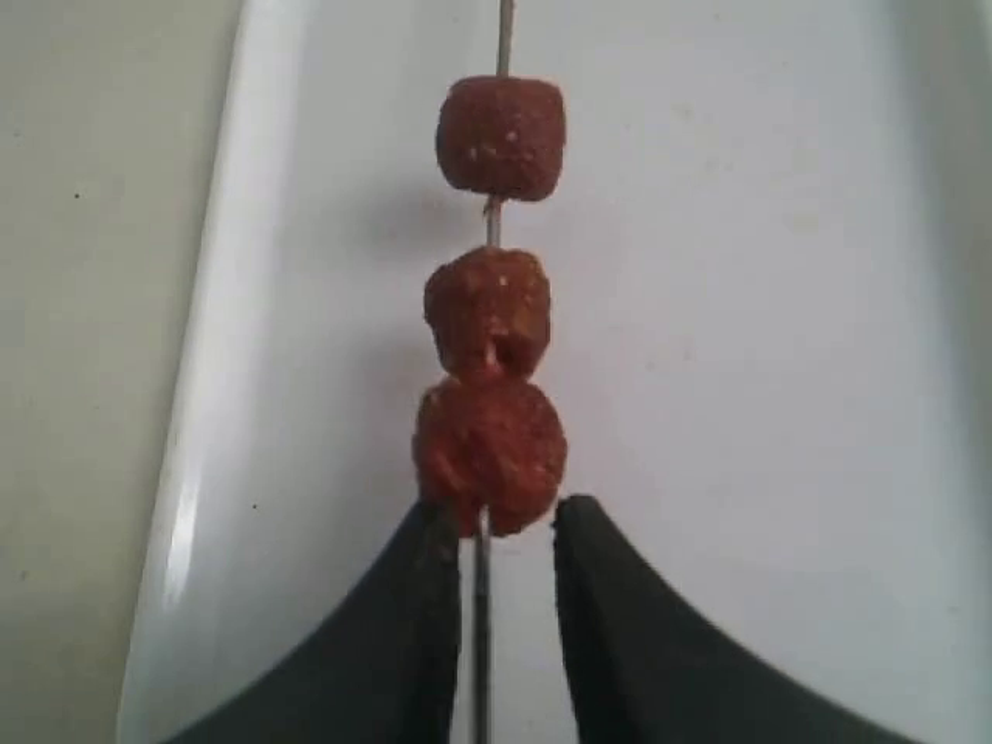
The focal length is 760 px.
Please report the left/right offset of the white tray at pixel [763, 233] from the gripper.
5.4cm to the right, more or less.
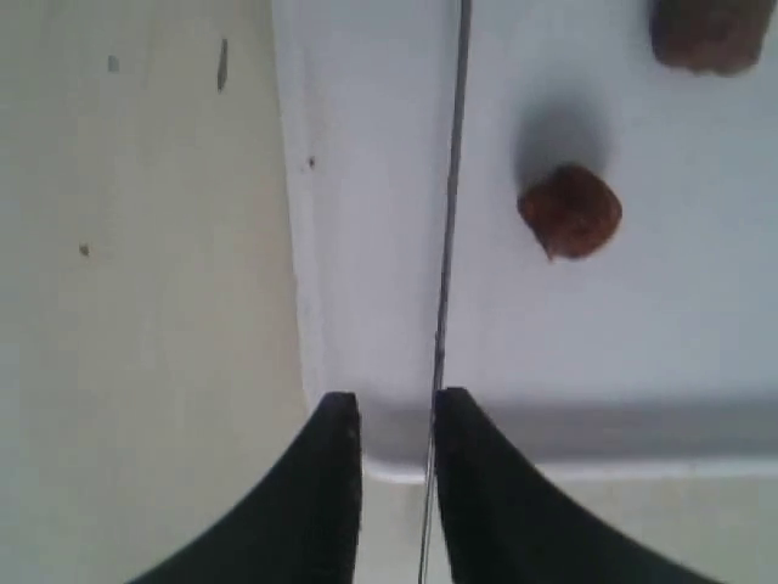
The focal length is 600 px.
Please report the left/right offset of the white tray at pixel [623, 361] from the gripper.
7.0cm to the right, more or less.
